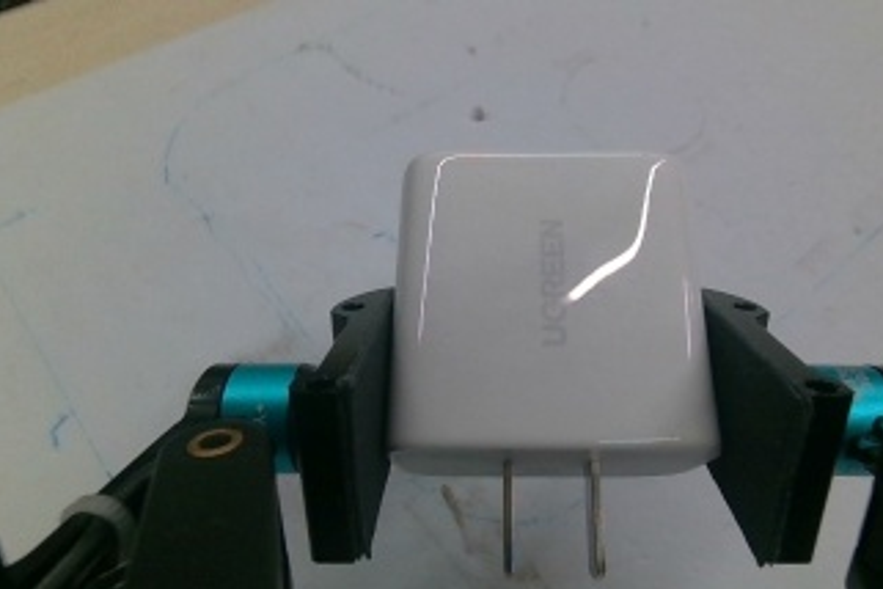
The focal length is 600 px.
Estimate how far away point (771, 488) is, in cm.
7.7
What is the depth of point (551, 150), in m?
0.20
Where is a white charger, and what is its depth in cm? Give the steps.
Pixel: (551, 378)
Edge pixels: (394, 360), (708, 360)
Size in pixels = 708 - 394 = 314 px
Real size ≈ 4.8 cm
Depth = focal length · real size / size in pixels = 600 · 4.8 / 314 = 9.2 cm
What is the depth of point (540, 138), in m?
0.20
